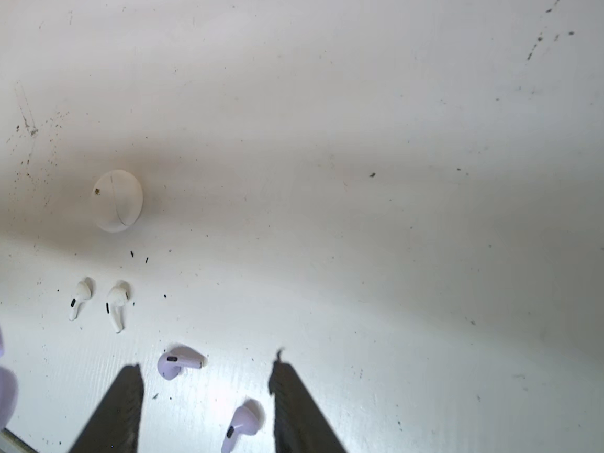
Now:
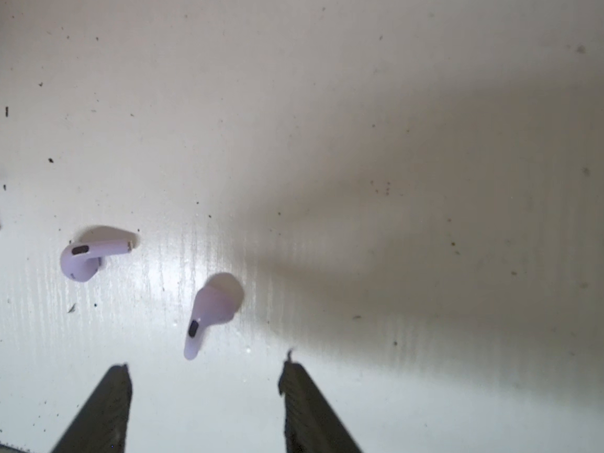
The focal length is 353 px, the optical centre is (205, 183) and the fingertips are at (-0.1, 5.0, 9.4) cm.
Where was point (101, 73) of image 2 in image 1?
[205, 255]
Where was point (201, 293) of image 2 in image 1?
[239, 409]
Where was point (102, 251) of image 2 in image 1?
[183, 363]
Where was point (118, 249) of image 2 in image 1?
[193, 364]
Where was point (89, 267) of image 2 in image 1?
[174, 372]
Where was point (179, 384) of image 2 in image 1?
out of view
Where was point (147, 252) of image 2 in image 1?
[210, 371]
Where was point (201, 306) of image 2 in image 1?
[237, 419]
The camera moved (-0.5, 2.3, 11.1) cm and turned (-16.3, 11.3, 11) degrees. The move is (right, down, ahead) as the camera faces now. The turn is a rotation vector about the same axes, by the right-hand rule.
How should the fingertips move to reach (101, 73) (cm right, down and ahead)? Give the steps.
Same point in image 1: (205, 255)
Lens distortion: small, but non-square pixels can throw off triangulation
Estimated depth ≈ 14.7 cm
Right of the camera ≈ -4.3 cm
Down from the camera ≈ -4.3 cm
Offset = (right, down, depth) − fingertips = (-4.3, -4.3, 14.7) − (-0.1, 5.0, 9.4) = (-4.2, -9.3, 5.3) cm
If I closed now, would that point be between the fingertips? no
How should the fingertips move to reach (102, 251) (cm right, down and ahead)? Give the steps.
Same point in image 1: (183, 363)
Lens distortion: small
Corrected for the turn = (183, 363) rotated by (16.3, -11.3, -11) degrees = (140, 260)
Parallax in x = 140 − 102 = 38 px
Pixels from centre = 140 − 205 = -65 px
Depth = (focal length × move right − pixels from centre × move ahead) ÷ parallax = (353 × (-0.5) − (-65) × 11.1) ÷ 38 = (-176.5 − (-721.5)) ÷ 38 = 545 ÷ 38 = 14.3 cm
Right of the camera ≈ -4.2 cm
Down from the camera ≈ 2.6 cm
Offset = (right, down, depth) − fingertips = (-4.2, 2.6, 14.3) − (-0.1, 5.0, 9.4) = (-4.1, -2.4, 4.9) cm
If I closed now, would that point be between the fingertips? no
